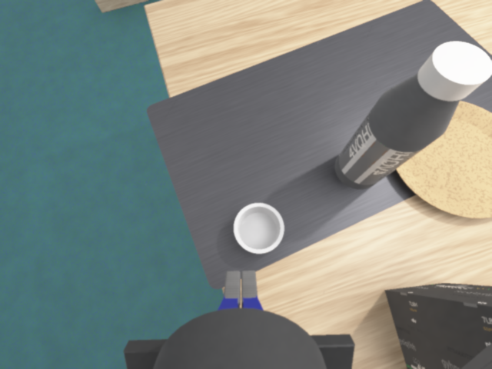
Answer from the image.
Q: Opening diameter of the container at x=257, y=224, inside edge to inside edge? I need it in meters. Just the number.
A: 0.041
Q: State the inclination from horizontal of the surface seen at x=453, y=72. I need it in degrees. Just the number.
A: 0
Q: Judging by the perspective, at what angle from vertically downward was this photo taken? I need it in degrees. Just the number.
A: 20
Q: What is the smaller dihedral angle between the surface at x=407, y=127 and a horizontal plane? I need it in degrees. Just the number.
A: 68
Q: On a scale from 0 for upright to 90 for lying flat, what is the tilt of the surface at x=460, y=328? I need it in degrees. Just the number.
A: 0
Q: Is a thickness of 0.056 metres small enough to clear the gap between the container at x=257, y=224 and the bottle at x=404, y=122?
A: yes
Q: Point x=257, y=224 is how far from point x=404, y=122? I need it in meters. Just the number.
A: 0.152
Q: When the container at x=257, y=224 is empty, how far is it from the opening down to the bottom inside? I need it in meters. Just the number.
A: 0.019
